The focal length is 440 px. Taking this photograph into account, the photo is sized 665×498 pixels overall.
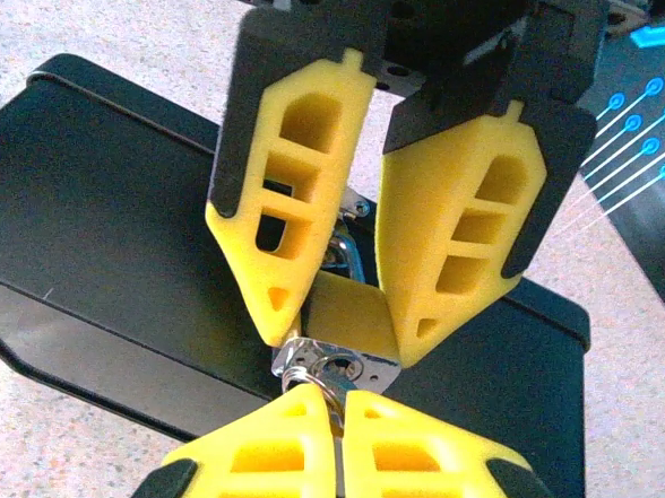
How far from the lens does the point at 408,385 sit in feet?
0.462

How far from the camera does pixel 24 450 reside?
24.0 cm

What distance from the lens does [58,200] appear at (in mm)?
137

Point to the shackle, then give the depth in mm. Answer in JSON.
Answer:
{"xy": [348, 252], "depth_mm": 152}

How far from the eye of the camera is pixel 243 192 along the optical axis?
0.281 feet

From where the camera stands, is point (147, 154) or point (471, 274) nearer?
point (471, 274)

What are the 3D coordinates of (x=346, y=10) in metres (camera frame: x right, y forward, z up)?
(0.002, 0.078, 0.042)

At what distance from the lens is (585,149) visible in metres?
0.093

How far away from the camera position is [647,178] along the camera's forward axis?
20.37 inches

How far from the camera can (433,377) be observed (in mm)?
146

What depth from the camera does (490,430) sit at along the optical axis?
0.144 meters

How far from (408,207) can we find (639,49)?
57.9 centimetres

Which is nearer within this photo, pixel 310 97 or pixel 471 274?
pixel 310 97

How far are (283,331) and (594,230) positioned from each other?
544mm

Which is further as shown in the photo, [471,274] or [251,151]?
[471,274]

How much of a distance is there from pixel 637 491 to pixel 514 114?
41.6 cm

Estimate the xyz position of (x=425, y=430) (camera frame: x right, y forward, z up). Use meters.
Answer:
(0.015, 0.072, -0.030)

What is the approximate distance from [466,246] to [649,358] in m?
0.472
